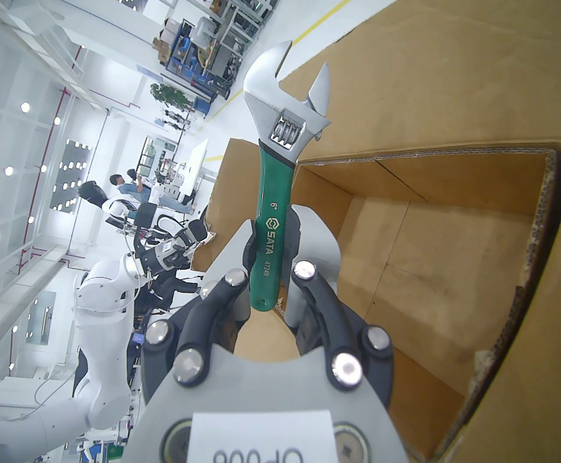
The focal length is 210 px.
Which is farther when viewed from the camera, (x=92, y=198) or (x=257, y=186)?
(x=92, y=198)

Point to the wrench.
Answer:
(280, 127)

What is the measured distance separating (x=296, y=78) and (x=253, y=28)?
15.430 feet

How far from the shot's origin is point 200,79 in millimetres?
4328

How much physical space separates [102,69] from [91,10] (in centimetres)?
152.5

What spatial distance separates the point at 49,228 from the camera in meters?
5.377

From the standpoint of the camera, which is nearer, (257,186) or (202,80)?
(257,186)

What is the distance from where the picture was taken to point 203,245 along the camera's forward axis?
0.335 metres

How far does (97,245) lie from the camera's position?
5628 mm

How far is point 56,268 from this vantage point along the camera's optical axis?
16.787ft

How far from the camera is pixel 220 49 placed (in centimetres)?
387.4

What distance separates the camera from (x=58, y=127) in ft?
16.458

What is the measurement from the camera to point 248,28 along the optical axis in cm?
360.1

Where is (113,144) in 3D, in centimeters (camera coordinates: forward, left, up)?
(551.2, 431.0, 208.3)

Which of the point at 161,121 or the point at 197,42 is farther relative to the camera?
the point at 161,121

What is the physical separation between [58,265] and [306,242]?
7.705m

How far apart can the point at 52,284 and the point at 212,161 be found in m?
5.221

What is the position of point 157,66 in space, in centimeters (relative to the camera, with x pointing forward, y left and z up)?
(425.2, 243.5, 327.3)
